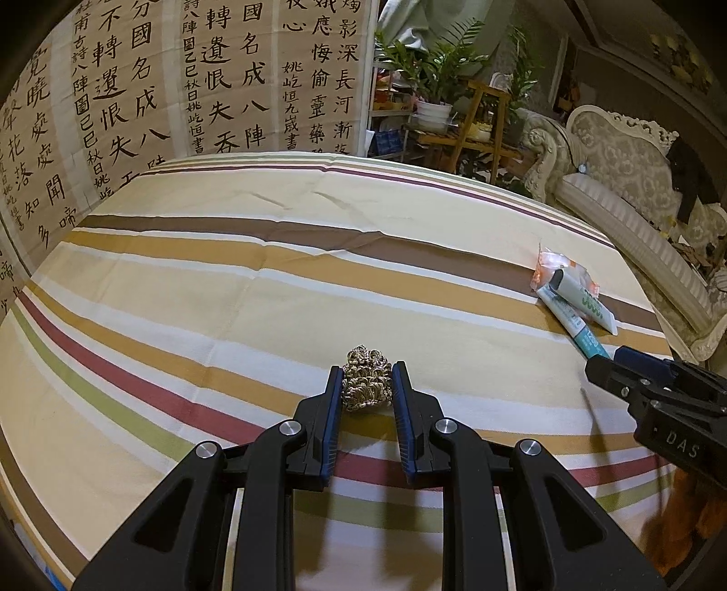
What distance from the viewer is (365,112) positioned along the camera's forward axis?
823mm

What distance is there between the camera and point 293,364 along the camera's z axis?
13.5 centimetres

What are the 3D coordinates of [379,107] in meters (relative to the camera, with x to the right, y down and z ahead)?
(0.058, -0.911, 1.045)

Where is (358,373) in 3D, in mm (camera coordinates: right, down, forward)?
(-3, 28, 115)

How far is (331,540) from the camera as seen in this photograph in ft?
0.269

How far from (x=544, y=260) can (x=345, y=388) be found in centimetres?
19.0

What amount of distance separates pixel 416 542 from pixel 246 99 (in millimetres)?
906

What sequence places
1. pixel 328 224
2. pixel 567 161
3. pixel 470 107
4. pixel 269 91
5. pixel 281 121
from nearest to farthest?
pixel 328 224 < pixel 269 91 < pixel 281 121 < pixel 470 107 < pixel 567 161

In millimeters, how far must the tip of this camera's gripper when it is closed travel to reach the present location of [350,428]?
25

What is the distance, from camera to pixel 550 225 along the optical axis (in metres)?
0.275

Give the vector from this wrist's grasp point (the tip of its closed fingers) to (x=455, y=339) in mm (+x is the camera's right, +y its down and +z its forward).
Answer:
(51, -15, 24)

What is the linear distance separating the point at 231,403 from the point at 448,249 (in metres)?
0.184

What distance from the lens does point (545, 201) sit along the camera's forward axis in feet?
4.214

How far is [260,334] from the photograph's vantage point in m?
0.144

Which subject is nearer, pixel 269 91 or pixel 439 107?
pixel 269 91

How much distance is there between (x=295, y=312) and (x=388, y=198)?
16.0 cm

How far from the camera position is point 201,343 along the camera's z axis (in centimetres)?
13.5

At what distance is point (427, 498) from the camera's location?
0.318 ft

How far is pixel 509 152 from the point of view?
1016 mm

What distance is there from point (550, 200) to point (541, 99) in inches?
105.84

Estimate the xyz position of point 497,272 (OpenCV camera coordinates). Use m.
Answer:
(0.101, -0.026, 0.199)

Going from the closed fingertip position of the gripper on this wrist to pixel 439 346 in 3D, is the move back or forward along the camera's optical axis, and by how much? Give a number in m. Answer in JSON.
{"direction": "forward", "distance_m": 0.020}

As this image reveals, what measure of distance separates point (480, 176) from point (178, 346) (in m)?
1.453

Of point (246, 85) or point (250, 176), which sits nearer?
point (250, 176)

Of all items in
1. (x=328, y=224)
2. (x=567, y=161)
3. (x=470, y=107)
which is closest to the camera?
(x=328, y=224)

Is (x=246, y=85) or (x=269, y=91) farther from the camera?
(x=269, y=91)

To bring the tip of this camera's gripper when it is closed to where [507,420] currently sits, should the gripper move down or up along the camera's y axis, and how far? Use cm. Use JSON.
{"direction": "down", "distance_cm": 2.5}
